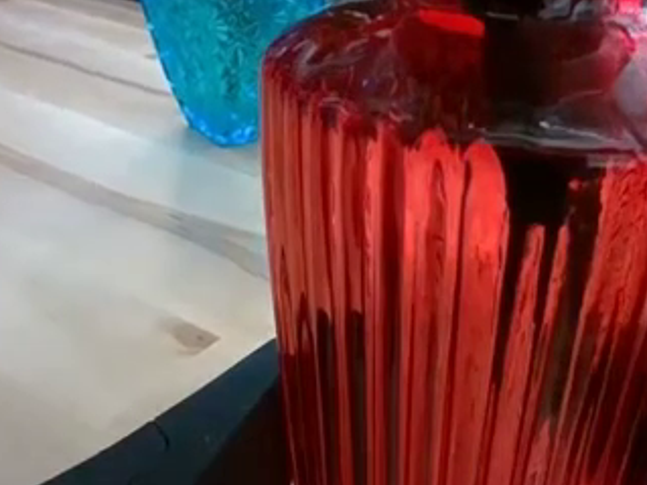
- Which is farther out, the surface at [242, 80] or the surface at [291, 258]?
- the surface at [242, 80]
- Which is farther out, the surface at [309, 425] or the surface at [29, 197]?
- the surface at [29, 197]
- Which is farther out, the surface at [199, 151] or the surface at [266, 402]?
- the surface at [199, 151]
